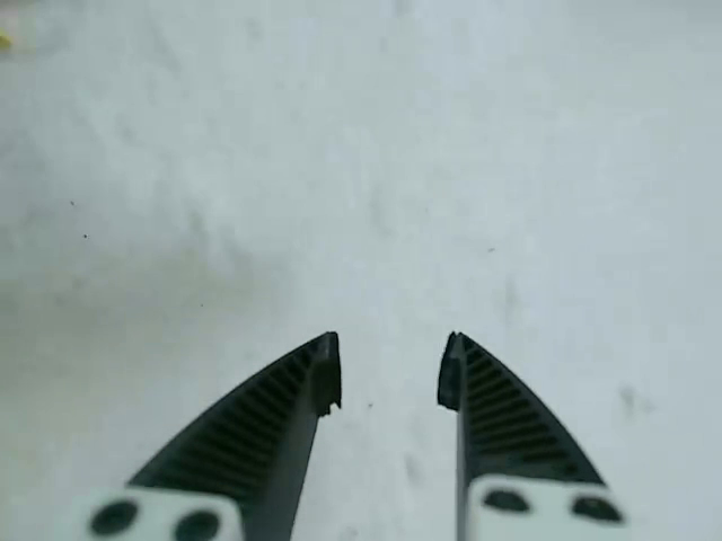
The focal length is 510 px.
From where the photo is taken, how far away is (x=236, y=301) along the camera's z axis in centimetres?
19.0

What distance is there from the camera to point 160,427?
0.190 m

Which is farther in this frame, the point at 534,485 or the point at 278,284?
the point at 278,284

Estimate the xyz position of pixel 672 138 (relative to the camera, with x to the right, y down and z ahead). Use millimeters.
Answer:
(118, -52, 201)

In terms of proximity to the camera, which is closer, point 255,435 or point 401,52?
point 255,435

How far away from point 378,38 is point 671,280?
148 millimetres

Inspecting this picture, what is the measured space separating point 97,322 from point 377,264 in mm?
105

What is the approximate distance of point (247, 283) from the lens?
190 millimetres

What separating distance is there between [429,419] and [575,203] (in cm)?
10.2

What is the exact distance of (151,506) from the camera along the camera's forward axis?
0.074m

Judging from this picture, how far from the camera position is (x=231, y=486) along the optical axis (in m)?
0.081

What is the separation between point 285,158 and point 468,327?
9.5cm

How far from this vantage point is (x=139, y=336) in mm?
188

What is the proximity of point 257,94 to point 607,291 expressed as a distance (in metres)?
0.154

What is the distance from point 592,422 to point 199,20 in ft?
0.702

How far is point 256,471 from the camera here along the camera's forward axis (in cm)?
8.4

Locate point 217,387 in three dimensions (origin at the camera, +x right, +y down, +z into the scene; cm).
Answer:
(-5.9, 4.4, 19.1)

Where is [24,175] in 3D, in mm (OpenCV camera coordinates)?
(-125, -34, 182)

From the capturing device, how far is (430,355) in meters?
0.197

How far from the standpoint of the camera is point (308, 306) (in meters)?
0.192

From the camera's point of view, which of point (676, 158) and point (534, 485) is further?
point (676, 158)
